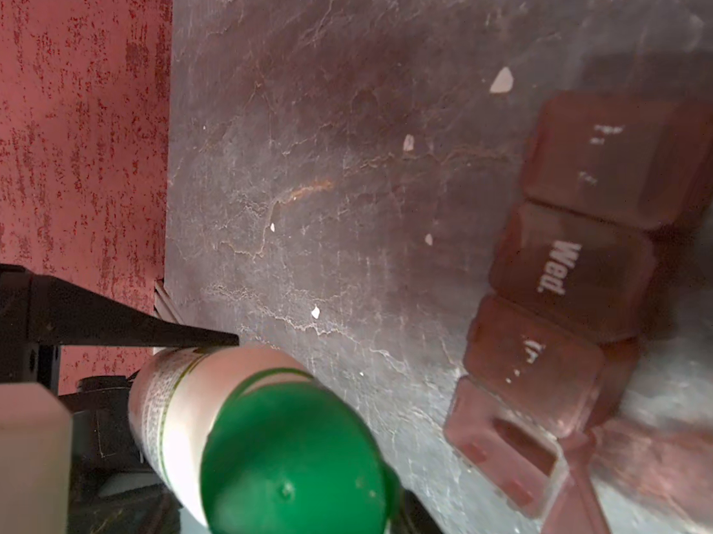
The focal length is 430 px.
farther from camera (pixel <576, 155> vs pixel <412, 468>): pixel <412, 468>
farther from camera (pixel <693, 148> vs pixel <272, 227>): pixel <272, 227>
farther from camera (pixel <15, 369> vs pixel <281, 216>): pixel <281, 216>
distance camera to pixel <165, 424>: 5 inches
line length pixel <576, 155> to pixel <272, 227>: 9 inches
